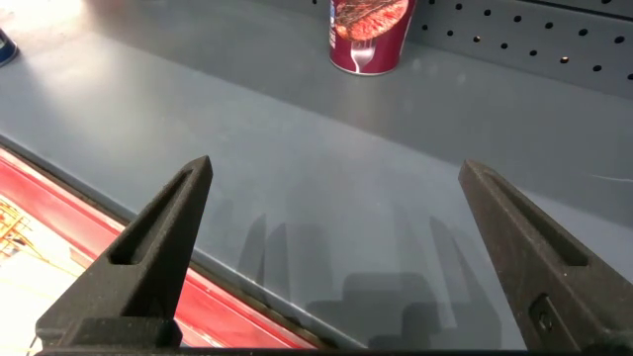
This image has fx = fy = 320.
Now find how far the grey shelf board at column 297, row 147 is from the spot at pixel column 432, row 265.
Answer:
The distance is about 12.1 cm.
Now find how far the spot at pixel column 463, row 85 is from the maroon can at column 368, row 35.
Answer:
The distance is about 10.3 cm.
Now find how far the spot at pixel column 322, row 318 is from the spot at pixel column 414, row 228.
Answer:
The distance is about 7.9 cm.
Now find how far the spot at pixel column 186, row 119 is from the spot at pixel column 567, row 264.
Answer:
The distance is about 24.5 cm.
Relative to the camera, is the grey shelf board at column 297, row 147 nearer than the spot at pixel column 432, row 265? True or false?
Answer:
false
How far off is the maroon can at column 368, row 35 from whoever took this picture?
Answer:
Looks like 26.7 cm.
